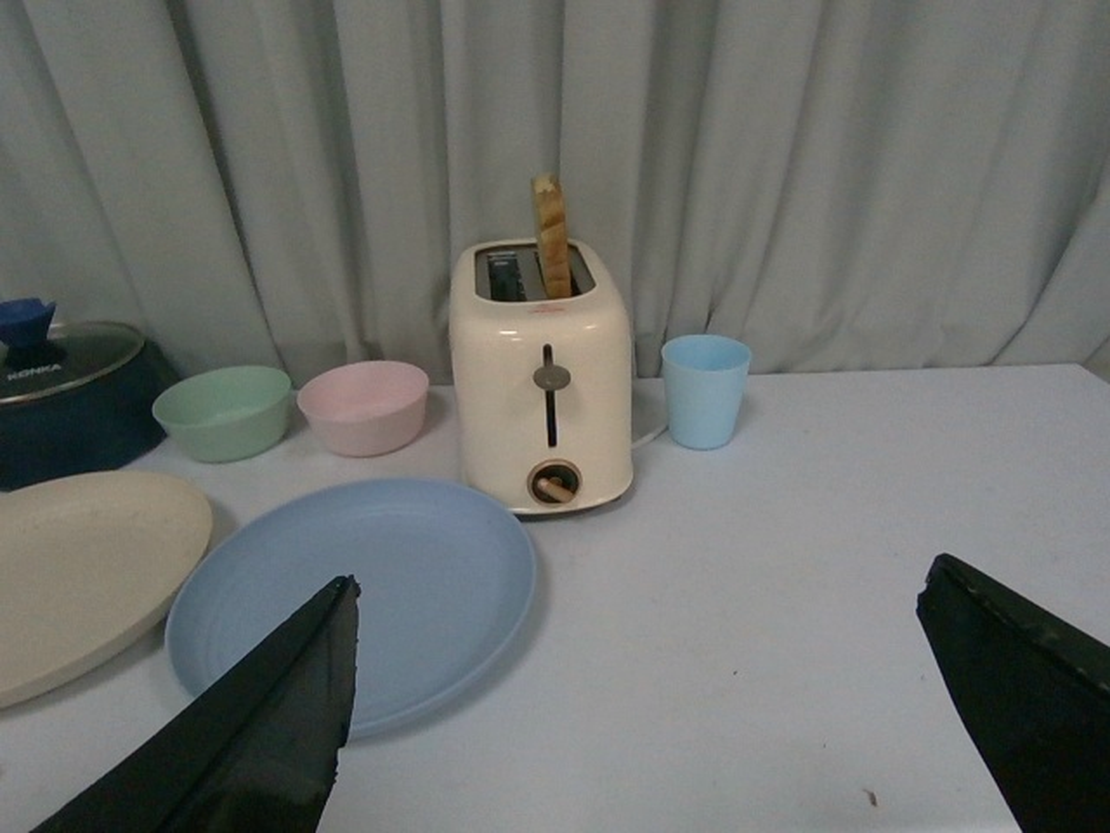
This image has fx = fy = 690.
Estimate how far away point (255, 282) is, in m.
0.669
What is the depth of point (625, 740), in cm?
37.2
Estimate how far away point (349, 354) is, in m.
0.693
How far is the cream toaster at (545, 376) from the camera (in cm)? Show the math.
Real size ≈ 12.5 cm
Edge pixels: (455, 378), (630, 376)
Apparent size = √((630 − 455)² + (378 − 376)²) = 175 px
Distance from the camera = focal length × real size ÷ apparent size = 690 × 12.5 ÷ 175 = 49.3 cm
